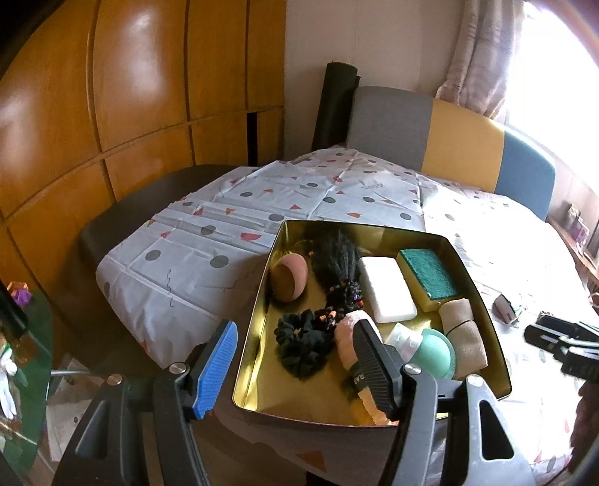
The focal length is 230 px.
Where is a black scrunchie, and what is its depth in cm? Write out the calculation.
Position in the image: (304, 336)
Edges: (278, 344), (333, 343)
Span in pixels = √((333 − 278)² + (344 − 343)²) = 55 px
True span ≈ 5.5 cm
Depth = focal length × true span / span in pixels = 230 × 5.5 / 55 = 23.0 cm
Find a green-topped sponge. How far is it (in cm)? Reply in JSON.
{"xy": [429, 282], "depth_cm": 26.9}
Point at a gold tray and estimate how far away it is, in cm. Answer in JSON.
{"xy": [265, 388], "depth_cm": 20.4}
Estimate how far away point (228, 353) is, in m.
0.100
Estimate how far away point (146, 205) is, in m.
0.519
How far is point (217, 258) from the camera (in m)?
0.355
